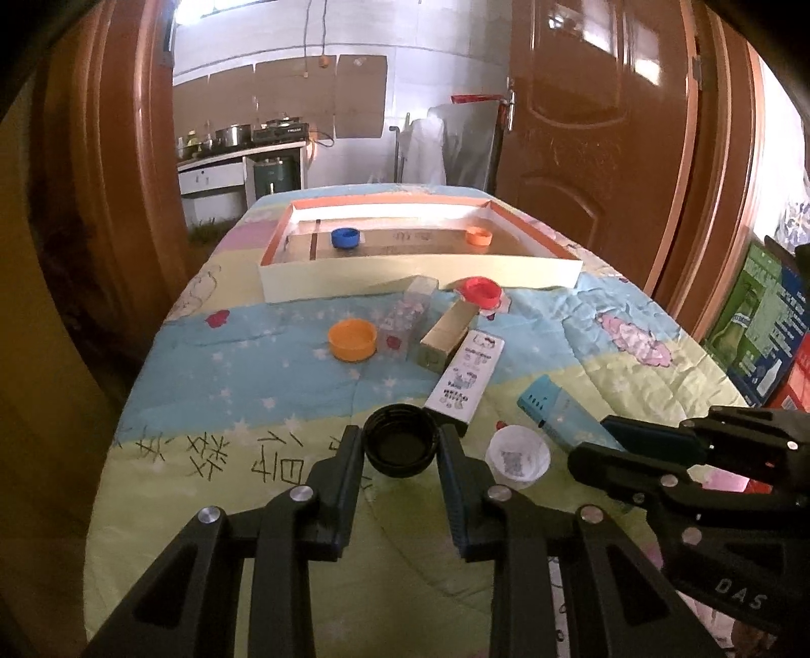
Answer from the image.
1. Using a camera frame where z increases straight out from the lens, is the z value of the blue cap at [344, 238] larger than that of the orange cap at [353, 339]?
yes
2. With +z pointing forward from the camera, does the orange cap at [353, 339] have the greater z coordinate compared with the blue cap at [344, 238]?
no
3. If a level laser beam moves downward across the image from its top, which of the orange cap at [353, 339] or the blue cap at [344, 238] does it cross first?
the blue cap
